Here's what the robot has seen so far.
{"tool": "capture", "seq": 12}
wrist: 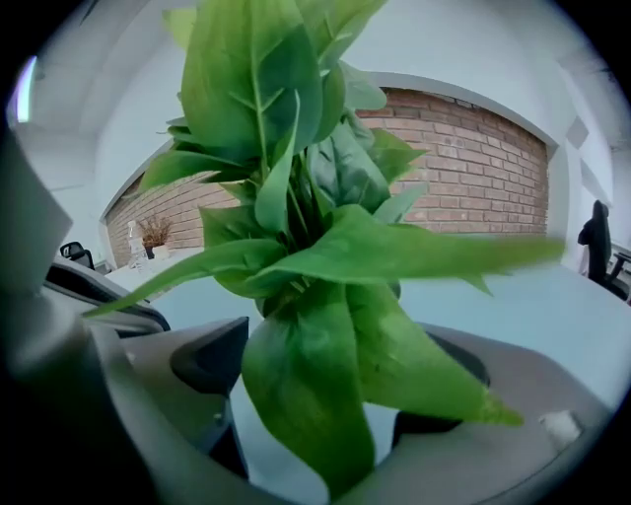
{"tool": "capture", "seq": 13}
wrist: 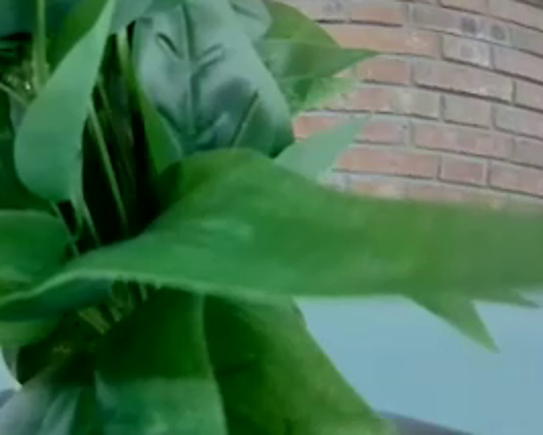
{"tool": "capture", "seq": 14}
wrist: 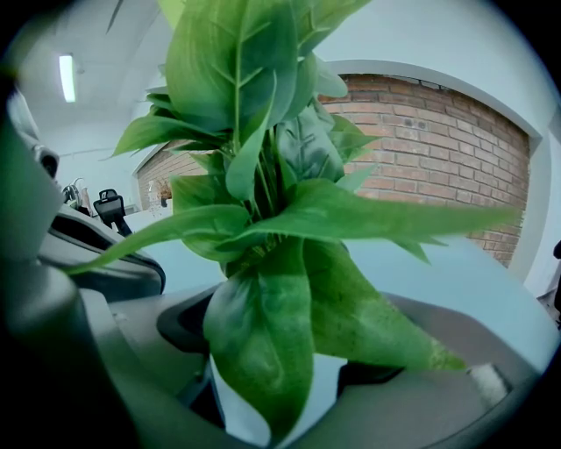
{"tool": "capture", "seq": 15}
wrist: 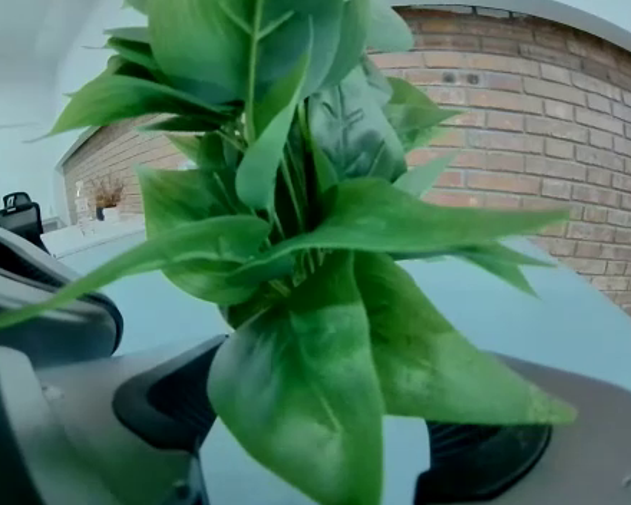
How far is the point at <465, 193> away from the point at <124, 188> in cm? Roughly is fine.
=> About 179 cm
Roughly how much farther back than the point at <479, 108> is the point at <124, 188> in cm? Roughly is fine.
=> About 69 cm
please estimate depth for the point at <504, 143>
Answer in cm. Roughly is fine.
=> About 43 cm
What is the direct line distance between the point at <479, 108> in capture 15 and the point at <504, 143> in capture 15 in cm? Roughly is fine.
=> About 12 cm
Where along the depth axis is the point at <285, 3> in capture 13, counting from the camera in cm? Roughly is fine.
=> About 57 cm
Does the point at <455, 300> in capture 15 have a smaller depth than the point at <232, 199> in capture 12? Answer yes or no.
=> Yes
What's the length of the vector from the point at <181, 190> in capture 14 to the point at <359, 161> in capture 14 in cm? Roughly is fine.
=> About 63 cm
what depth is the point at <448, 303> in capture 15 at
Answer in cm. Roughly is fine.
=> About 24 cm
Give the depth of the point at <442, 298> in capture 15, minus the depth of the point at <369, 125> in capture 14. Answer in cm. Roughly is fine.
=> -18 cm
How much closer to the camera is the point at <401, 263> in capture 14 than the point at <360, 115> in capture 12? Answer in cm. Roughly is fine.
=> 27 cm
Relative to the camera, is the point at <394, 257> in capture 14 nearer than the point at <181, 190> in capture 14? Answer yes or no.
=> No
